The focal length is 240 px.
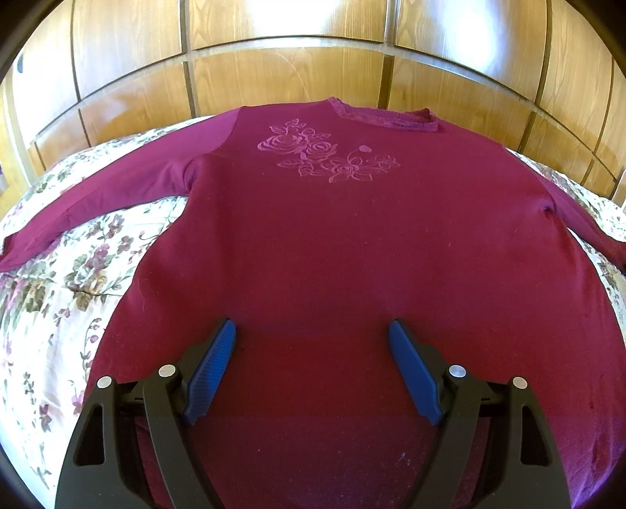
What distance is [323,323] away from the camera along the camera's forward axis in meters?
0.104

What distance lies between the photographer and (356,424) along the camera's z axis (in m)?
0.075

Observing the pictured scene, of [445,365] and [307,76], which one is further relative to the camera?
[307,76]

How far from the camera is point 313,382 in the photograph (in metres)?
0.087

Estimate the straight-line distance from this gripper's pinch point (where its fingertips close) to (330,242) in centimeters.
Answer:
4.7

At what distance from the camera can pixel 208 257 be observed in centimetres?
12.0

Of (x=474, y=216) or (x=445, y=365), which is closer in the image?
(x=445, y=365)

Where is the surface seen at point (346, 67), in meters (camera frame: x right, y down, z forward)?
(0.065, -0.367, 0.340)

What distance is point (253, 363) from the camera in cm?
9.2

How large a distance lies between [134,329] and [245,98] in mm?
481

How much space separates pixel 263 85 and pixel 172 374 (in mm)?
499

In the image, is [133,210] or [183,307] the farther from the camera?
[133,210]

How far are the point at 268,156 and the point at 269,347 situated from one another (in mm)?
167

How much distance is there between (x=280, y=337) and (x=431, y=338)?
0.230ft

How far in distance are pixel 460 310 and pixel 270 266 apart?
10.3 centimetres

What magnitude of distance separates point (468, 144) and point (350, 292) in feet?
0.905

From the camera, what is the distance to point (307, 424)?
75 millimetres

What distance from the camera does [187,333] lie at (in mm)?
93

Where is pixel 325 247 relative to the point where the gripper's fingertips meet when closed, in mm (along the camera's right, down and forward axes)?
(8, -43, 1)

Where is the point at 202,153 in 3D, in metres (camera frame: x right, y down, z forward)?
(-0.103, -0.102, 0.191)

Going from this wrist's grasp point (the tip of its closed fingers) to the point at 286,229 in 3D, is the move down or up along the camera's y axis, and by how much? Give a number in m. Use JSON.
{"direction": "up", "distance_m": 0.054}

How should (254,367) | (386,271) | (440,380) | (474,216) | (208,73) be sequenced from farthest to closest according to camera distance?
(208,73)
(474,216)
(386,271)
(254,367)
(440,380)

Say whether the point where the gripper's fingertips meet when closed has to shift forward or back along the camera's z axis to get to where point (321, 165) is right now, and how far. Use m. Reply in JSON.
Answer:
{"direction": "forward", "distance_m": 0.061}

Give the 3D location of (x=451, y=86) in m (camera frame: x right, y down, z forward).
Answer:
(0.284, -0.358, 0.329)

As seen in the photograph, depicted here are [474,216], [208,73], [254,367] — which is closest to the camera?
[254,367]

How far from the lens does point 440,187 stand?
7.01 inches

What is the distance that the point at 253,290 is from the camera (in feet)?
0.367
